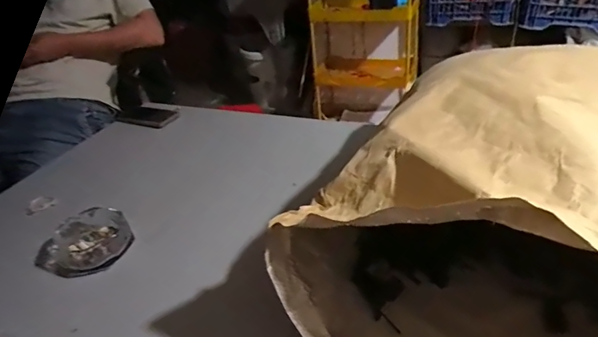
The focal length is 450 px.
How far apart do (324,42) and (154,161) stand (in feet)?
3.21

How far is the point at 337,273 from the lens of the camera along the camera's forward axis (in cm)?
53.8

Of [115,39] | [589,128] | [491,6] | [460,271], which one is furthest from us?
[491,6]

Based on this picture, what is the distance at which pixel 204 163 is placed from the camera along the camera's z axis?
4.387 feet

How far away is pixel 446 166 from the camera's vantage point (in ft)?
1.47

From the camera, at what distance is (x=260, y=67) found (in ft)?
8.39

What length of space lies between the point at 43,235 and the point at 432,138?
0.68m

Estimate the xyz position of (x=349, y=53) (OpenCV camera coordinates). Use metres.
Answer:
(0.234, -0.531, 2.073)

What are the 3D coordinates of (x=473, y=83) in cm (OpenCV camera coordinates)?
(23.6, -11.5, 60.4)

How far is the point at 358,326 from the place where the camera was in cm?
52.1

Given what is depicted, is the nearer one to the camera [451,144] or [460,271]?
[451,144]

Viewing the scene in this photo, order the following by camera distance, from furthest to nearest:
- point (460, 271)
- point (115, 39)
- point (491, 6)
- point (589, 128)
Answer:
point (491, 6) > point (115, 39) > point (460, 271) > point (589, 128)

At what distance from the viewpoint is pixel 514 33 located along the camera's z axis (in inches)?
67.07

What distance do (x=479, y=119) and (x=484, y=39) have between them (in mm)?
1427

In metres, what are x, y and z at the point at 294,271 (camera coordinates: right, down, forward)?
(-0.005, 0.109, 0.475)

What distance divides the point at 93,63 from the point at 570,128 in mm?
1474

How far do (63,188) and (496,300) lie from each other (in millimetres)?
1079

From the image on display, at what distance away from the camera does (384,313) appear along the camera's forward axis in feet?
1.80

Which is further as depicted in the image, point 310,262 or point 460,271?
point 460,271

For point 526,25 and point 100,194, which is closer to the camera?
point 100,194

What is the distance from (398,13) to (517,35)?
1.610 ft

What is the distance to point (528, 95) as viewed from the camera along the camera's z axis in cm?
52.7

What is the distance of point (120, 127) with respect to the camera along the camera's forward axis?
1204 mm
